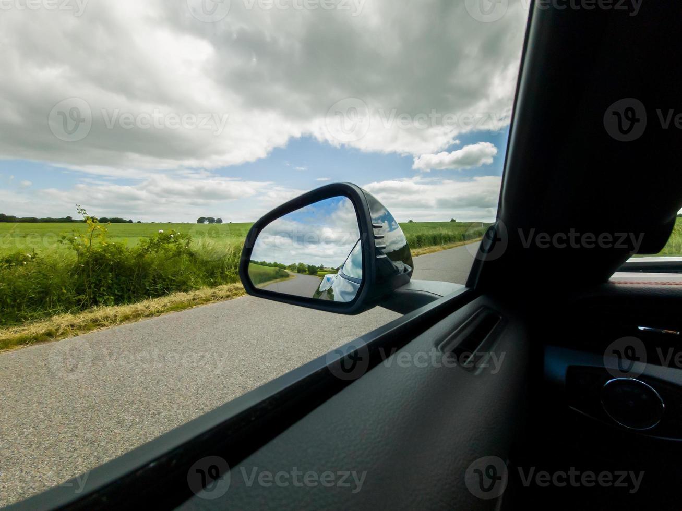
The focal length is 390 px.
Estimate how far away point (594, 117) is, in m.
0.345
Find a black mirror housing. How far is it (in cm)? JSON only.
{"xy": [374, 251], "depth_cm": 39.6}
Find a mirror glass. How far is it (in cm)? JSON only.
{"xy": [310, 253], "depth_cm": 48.8}
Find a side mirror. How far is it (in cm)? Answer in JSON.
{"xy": [326, 251], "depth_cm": 47.1}
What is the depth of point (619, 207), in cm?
39.5
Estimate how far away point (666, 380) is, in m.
0.341
